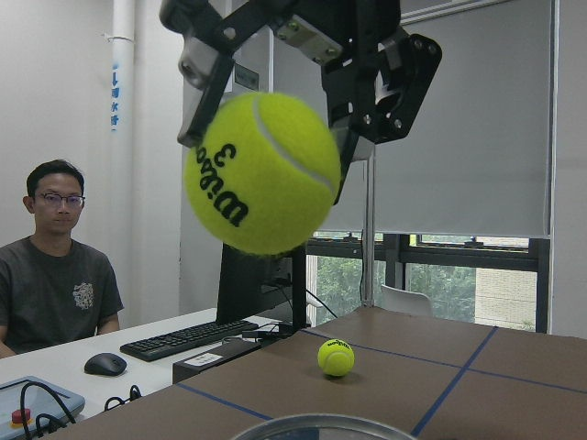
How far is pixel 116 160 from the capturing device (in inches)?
91.37

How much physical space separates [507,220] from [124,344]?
187.2 centimetres

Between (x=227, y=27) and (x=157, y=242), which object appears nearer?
(x=227, y=27)

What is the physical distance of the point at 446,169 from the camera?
90.47 inches

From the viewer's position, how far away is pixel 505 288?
2.460 meters

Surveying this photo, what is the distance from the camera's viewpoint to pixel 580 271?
78.66 inches

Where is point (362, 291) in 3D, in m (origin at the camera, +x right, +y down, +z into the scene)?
(0.224, 0.227, 1.378)

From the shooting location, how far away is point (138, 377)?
3.315 ft

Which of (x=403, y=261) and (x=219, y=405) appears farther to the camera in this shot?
(x=403, y=261)

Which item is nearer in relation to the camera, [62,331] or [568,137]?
[62,331]

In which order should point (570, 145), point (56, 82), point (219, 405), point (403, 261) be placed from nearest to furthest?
point (219, 405), point (570, 145), point (56, 82), point (403, 261)

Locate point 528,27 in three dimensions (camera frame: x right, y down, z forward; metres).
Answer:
(1.178, -0.978, 2.123)

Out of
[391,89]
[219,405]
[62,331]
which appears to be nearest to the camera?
[391,89]

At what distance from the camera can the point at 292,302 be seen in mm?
1212

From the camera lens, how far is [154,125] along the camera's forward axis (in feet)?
7.651

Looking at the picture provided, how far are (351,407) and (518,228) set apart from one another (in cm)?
182.7

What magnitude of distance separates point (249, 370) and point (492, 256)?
6.832ft

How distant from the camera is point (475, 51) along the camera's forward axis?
2.233 m

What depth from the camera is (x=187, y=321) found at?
1534mm

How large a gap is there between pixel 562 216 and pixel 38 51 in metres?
2.734

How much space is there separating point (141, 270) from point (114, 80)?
3.454 feet

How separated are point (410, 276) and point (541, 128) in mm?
1131

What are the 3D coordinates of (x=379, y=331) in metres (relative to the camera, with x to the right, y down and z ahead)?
(0.221, 0.283, 1.099)
